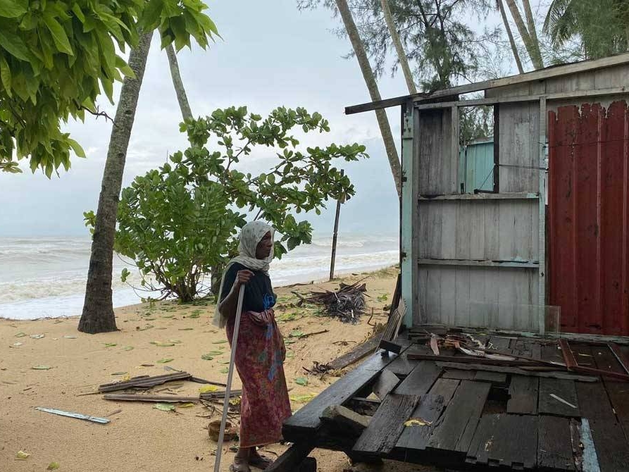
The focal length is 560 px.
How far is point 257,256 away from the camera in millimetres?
4036

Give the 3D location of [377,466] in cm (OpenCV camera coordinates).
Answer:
(49, 182, 440)

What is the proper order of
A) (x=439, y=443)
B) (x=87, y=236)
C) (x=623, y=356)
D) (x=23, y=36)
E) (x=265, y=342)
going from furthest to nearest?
(x=87, y=236)
(x=623, y=356)
(x=265, y=342)
(x=439, y=443)
(x=23, y=36)

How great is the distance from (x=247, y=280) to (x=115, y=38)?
5.86 ft

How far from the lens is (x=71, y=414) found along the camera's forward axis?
215 inches

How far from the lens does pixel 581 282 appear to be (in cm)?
603

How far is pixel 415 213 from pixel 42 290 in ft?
57.2

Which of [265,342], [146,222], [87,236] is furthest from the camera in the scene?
[87,236]

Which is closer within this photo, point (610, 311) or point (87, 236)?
point (610, 311)

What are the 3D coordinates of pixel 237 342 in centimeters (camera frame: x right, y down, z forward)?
(-56, 77, 403)

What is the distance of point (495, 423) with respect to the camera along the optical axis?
11.3 feet

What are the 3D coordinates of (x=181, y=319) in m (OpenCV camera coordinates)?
(-2.53, 1.59, 10.57)

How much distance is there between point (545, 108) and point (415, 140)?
143 cm

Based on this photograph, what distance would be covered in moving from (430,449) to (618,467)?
0.94m

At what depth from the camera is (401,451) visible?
3.15 m

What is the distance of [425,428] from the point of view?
134 inches

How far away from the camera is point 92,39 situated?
2592 mm

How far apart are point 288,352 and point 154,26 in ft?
18.3

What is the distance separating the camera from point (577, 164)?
6012 mm

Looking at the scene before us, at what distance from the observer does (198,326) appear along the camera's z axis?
388 inches

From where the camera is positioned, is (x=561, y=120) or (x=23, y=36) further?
(x=561, y=120)

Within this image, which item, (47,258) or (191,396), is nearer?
(191,396)

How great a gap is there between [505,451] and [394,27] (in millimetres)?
14825
